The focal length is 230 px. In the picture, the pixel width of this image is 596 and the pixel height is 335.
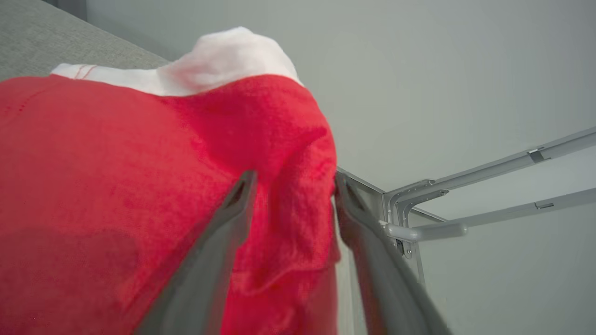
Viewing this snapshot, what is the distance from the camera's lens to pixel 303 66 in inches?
17.08

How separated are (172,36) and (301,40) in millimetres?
229

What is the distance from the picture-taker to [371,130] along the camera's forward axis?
1.791ft

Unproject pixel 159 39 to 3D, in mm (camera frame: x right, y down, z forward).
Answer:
(-241, -223, 397)

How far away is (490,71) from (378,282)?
47.8cm

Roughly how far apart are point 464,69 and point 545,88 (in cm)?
15.0

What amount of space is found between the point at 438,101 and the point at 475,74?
7.5 cm

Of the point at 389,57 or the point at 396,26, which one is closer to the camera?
the point at 396,26

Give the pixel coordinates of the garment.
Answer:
[139, 162]

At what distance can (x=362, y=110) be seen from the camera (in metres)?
0.508

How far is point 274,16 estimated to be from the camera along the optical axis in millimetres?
360

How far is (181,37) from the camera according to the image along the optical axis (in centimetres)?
39.7

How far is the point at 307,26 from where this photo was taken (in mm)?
371

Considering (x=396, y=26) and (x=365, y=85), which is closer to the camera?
(x=396, y=26)

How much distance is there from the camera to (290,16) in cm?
35.8

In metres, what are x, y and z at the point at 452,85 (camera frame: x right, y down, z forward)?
(0.293, -0.147, 0.413)

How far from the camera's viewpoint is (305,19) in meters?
0.362

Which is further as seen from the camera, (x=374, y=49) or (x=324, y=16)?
(x=374, y=49)
